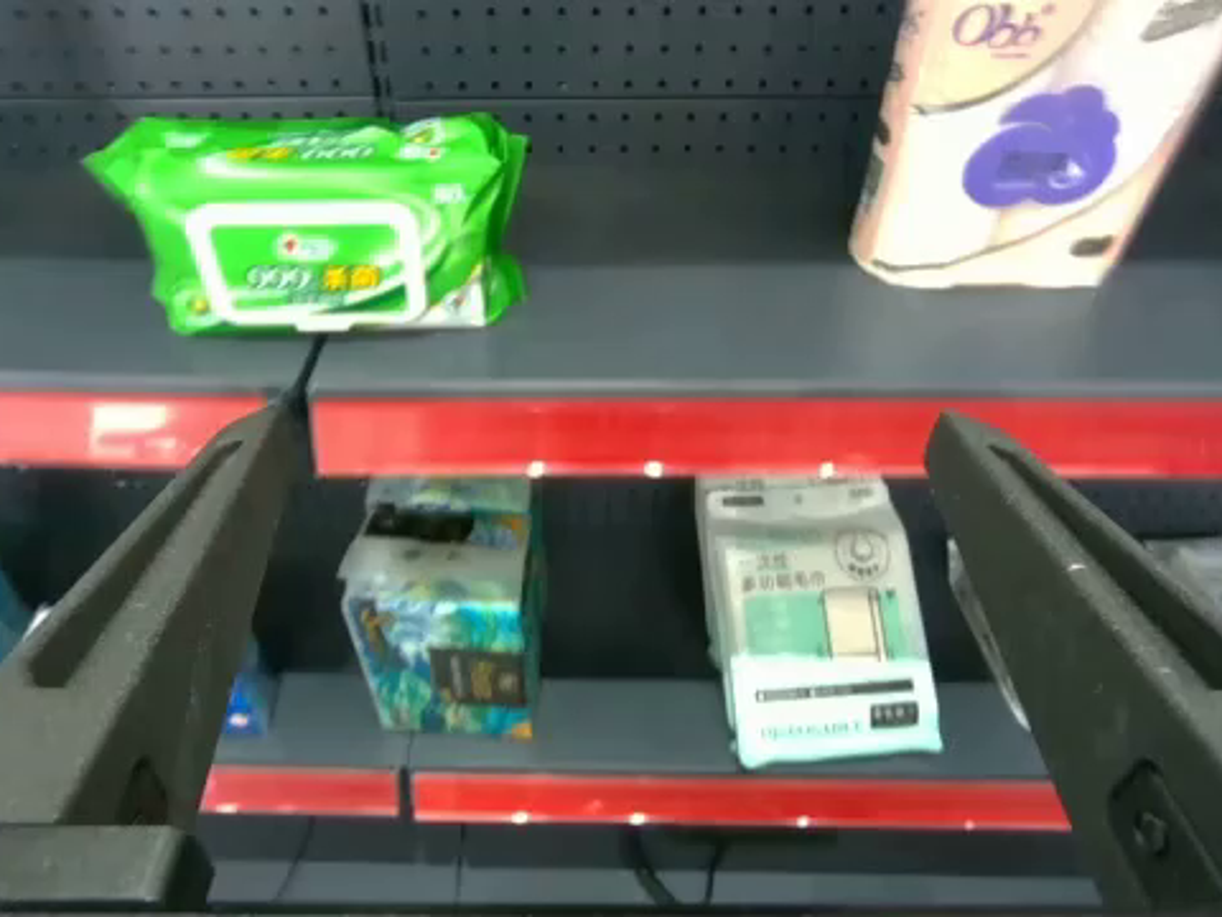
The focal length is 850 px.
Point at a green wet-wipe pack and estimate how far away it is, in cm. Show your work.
Location: (309, 225)
Opposite edges: (141, 226), (508, 223)
Apparent span = √((508 − 141)² + (226 − 223)²) = 367 px
Physical span ≈ 19.3 cm
Distance from the camera = focal length × physical span / apparent span = 850 × 19.3 / 367 = 44.7 cm
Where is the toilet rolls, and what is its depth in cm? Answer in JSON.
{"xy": [1032, 141], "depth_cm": 44.4}
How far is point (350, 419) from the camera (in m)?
0.45
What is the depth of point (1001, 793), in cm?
71.7
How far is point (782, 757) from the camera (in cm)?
70.6
